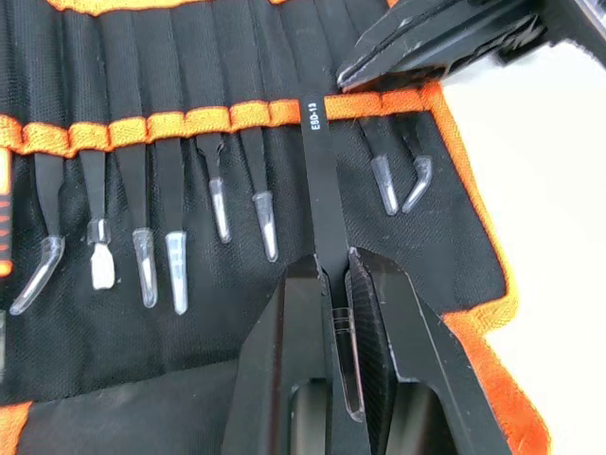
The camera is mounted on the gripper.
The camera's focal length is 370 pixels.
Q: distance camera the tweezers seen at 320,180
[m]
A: 0.120 m
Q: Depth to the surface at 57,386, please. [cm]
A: 11.3 cm
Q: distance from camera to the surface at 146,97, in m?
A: 0.149 m
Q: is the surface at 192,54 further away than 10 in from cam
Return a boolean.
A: false
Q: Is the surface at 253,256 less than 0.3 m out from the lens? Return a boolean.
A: true
